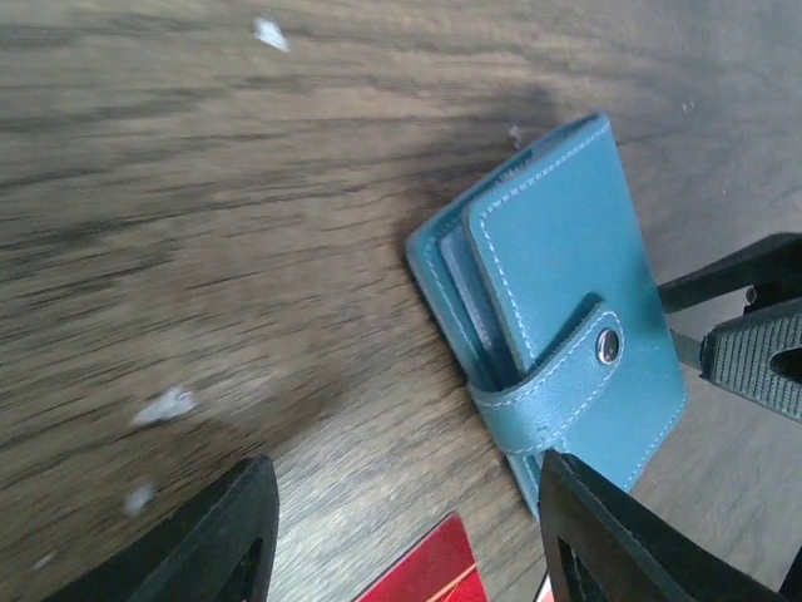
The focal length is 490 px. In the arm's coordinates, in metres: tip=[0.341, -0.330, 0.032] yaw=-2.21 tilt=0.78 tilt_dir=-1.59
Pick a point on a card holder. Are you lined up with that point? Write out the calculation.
Card holder: at (530, 266)
Where the gripper would land, going straight down: (348, 456)
Gap right in the picture ≈ 0.036 m
Gap up in the picture ≈ 0.043 m
Picture right, in the arm's axes = (cos(yaw), sin(yaw)) = (cos(-2.21), sin(-2.21)) = (-0.597, -0.803)
Picture up, in the arm's axes = (-sin(yaw), cos(yaw)) = (0.803, -0.597)
Move = gap right * picture right + gap up * picture up = 0.036 * (-0.597, -0.803) + 0.043 * (0.803, -0.597) = (0.013, -0.055) m
Target = tip + move = (0.341, -0.330) + (0.013, -0.055) = (0.354, -0.385) m
Length of the move = sqrt(0.013^2 + (-0.055)^2) = 0.057 m
Lined up (within 0.02 m)? 0.057 >= 0.02, so no
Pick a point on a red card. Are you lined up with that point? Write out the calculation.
Red card: at (439, 571)
Where the gripper would land, going straight down: (348, 456)
Gap right in the picture ≈ 0.027 m
Gap up in the picture ≈ -0.037 m
Picture right, in the arm's axes = (cos(yaw), sin(yaw)) = (cos(-2.21), sin(-2.21)) = (-0.597, -0.803)
Picture up, in the arm's axes = (-sin(yaw), cos(yaw)) = (0.803, -0.597)
Move = gap right * picture right + gap up * picture up = 0.027 * (-0.597, -0.803) + (-0.037) * (0.803, -0.597) = (-0.046, 0.000) m
Target = tip + move = (0.341, -0.330) + (-0.046, 0.000) = (0.295, -0.330) m
Length of the move = sqrt((-0.046)^2 + 0.000^2) = 0.046 m
Lined up (within 0.02 m)? 0.046 >= 0.02, so no
